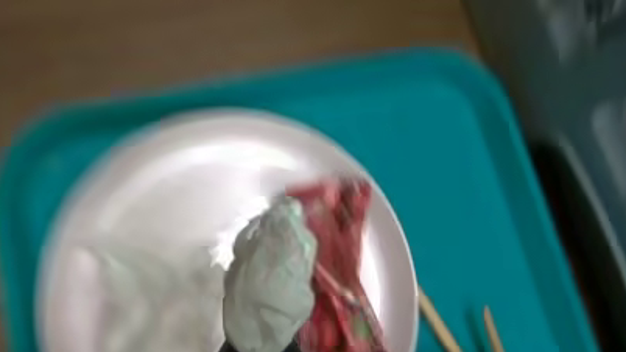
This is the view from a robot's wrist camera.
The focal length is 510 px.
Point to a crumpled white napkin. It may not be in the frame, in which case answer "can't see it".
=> (271,276)
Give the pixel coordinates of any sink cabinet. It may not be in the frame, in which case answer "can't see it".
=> can't see it
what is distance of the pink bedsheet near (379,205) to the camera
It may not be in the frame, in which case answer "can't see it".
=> can't see it
